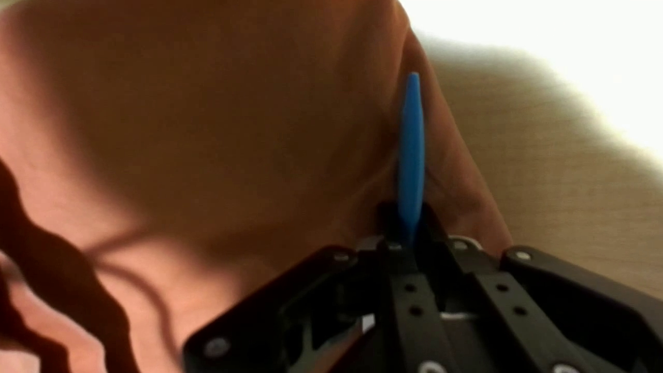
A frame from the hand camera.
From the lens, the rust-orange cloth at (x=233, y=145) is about 15.9 cm away.
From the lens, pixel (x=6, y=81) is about 14.4 cm away.
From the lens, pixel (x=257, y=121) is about 15.7 cm away.
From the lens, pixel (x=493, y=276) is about 10.3 cm away.
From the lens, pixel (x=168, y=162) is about 15.8 cm away.
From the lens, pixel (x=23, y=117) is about 14.8 cm away.
